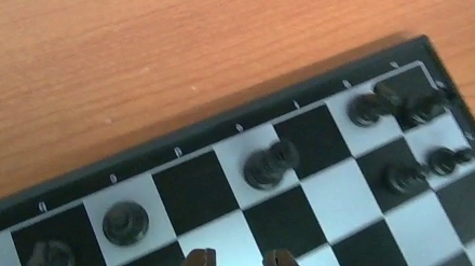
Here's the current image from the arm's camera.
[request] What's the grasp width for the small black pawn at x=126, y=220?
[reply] Approx. 19 mm.
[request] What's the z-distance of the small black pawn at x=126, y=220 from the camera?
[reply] Approx. 176 mm.
